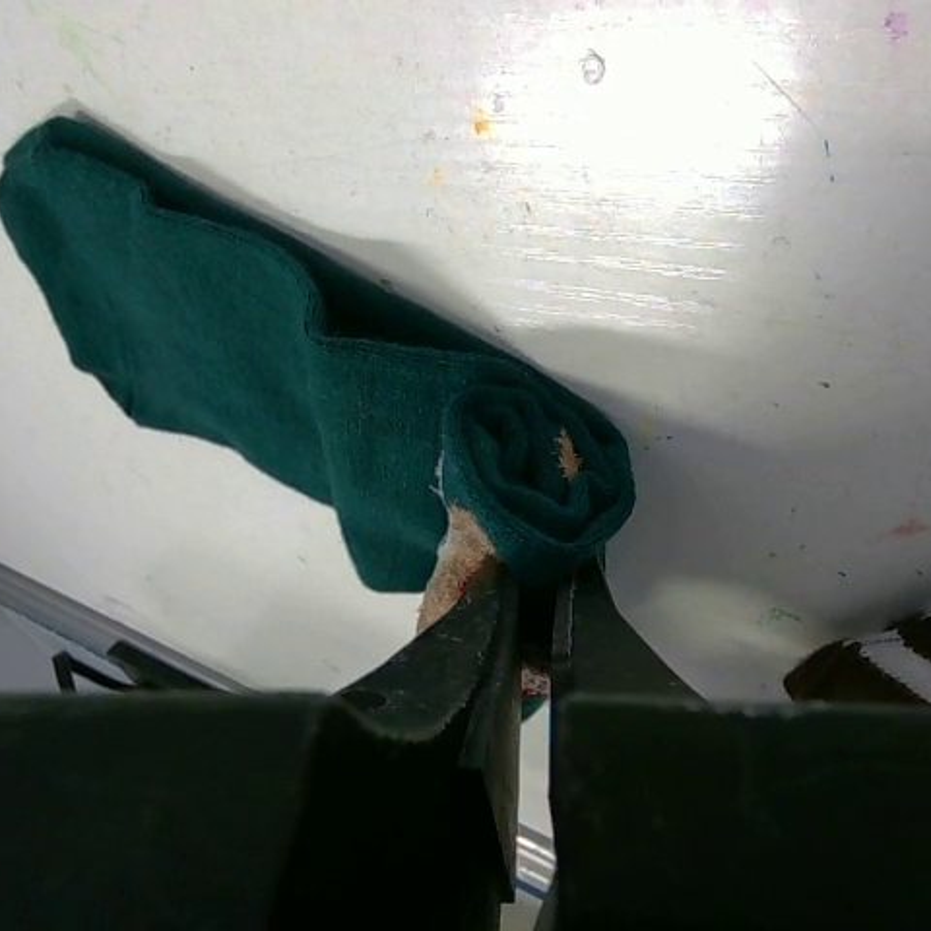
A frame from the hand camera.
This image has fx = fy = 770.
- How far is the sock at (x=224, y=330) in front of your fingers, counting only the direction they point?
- 50 millimeters.
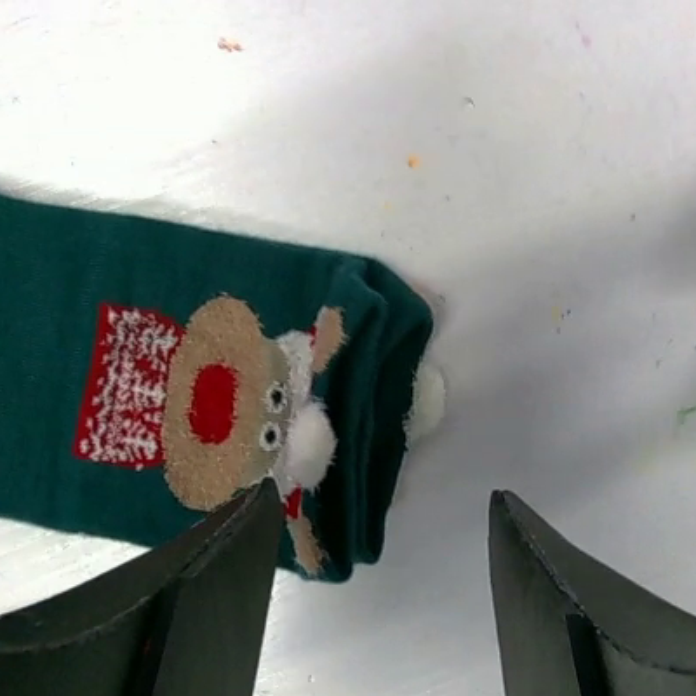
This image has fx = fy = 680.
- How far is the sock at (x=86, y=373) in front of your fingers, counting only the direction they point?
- 38 millimeters.
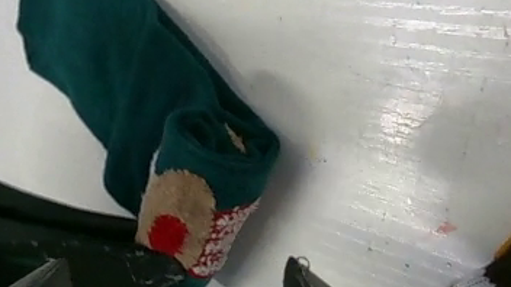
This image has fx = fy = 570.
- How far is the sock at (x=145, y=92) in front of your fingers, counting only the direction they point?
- 98 millimeters.
